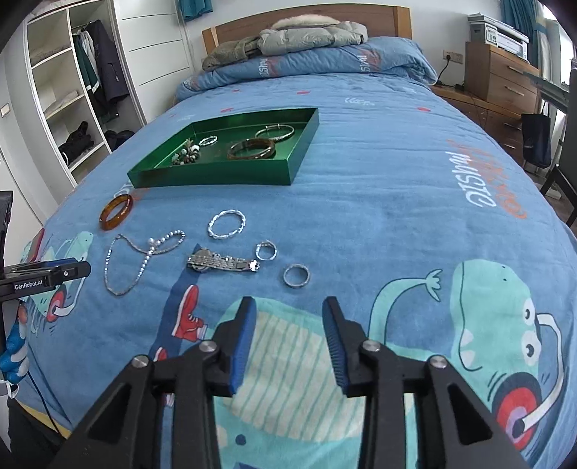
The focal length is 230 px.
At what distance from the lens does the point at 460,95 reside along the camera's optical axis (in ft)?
3.047

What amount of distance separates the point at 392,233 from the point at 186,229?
21.4 centimetres

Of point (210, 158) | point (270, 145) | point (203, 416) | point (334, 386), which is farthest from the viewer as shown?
point (210, 158)

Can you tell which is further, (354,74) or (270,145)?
(354,74)

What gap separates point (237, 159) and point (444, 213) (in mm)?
274

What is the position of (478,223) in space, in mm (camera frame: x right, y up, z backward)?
(198, 13, -181)

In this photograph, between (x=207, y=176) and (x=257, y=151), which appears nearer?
(x=207, y=176)

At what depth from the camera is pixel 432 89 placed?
986mm

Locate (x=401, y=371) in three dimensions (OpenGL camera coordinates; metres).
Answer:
(0.037, -0.044, -0.059)

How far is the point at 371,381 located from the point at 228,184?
0.907ft

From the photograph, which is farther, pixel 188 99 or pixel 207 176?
pixel 188 99

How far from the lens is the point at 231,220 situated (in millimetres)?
238

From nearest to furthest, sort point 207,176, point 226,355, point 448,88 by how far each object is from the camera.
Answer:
point 226,355 → point 207,176 → point 448,88

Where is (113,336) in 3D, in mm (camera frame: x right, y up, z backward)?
(-173, -99, -163)

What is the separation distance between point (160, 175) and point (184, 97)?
4.213 feet

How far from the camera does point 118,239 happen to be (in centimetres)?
26.1

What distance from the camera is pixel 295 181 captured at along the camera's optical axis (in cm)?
27.2

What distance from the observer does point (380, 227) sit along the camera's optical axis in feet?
0.666

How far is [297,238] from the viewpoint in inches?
8.19

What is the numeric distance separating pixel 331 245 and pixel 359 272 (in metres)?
0.037

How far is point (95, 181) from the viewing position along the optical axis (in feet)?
1.606

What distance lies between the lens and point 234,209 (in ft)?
0.821

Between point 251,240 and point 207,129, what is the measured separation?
1.279 feet
